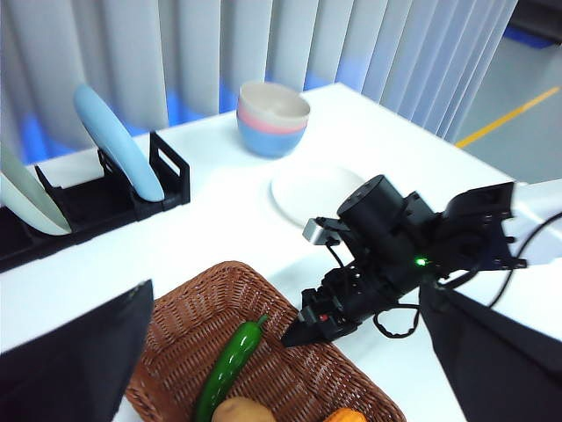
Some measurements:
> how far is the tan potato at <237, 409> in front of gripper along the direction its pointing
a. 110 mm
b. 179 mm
b.
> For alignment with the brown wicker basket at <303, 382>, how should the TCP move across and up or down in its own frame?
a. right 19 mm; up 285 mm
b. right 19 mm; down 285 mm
b.
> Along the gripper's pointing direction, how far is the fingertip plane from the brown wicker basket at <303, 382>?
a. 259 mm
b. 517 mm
a.
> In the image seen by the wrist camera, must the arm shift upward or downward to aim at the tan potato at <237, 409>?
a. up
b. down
b.
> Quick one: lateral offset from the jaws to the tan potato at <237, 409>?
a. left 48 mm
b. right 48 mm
a.
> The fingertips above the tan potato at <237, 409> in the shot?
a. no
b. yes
b.
